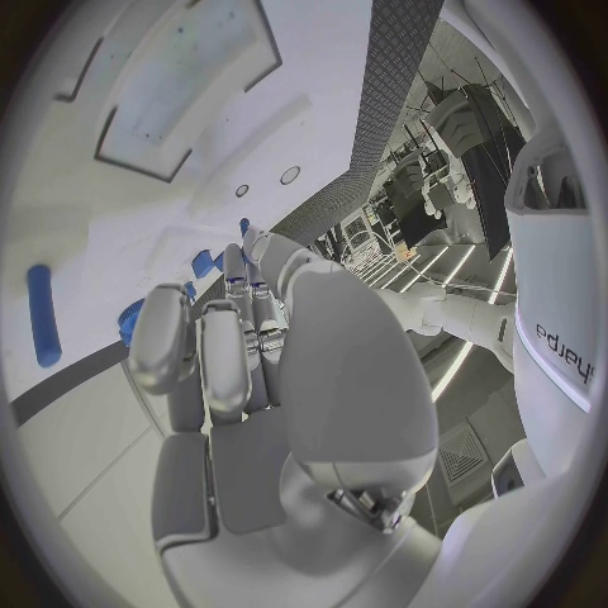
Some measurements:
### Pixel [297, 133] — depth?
Depth: 0.101 m.

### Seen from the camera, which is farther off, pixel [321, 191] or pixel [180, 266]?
It would be pixel [321, 191].

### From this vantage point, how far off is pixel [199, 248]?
Its depth is about 0.156 m.

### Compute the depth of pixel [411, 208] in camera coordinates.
The camera is 2.498 m from pixel [411, 208].

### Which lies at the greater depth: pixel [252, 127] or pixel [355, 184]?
Pixel [355, 184] is the more distant one.

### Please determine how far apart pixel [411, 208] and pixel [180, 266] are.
It comes to 3.466 m.

